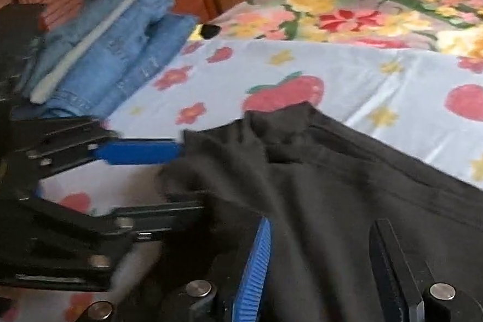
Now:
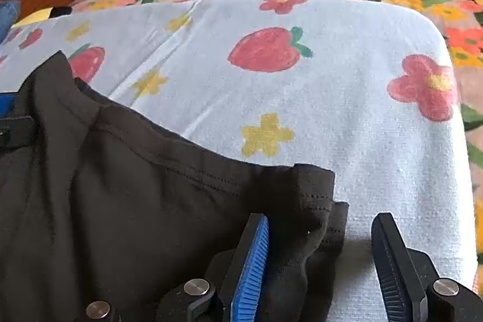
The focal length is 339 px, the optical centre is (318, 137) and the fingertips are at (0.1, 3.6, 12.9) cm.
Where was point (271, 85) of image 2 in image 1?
out of view
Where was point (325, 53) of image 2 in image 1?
out of view
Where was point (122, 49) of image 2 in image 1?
[341, 82]
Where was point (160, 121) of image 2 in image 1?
[403, 149]
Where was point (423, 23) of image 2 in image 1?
out of view
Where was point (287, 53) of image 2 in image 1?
out of view
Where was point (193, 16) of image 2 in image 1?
[402, 64]
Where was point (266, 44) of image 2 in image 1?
[471, 97]
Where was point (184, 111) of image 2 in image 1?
[420, 143]
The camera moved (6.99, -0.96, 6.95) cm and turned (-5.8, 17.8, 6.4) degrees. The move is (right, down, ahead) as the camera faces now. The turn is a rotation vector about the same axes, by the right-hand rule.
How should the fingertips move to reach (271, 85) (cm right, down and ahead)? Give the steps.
Same point in image 1: out of view, so can't triangulate
Depth by eye: about 18.2 cm
Right of the camera = (x - centre x) * depth / focal length = (271 - 318) * 18.2 / 339 = -2.5 cm
Down from the camera = (y - centre y) * depth / focal length = (85 - 137) * 18.2 / 339 = -2.8 cm
Offset = (right, down, depth) - fingertips = (-2.5, -2.8, 18.2) - (0.1, 3.6, 12.9) = (-2.6, -6.4, 5.3) cm
Between the fingers? no
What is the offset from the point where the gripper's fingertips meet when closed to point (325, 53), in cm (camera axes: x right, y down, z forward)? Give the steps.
Same point in image 1: out of view, so can't triangulate
Depth by eye: about 19.7 cm
Right of the camera = (x - centre x) * depth / focal length = (325 - 318) * 19.7 / 339 = 0.4 cm
Down from the camera = (y - centre y) * depth / focal length = (53 - 137) * 19.7 / 339 = -4.9 cm
Offset = (right, down, depth) - fingertips = (0.4, -4.9, 19.7) - (0.1, 3.6, 12.9) = (0.3, -8.5, 6.8) cm
Between the fingers? no
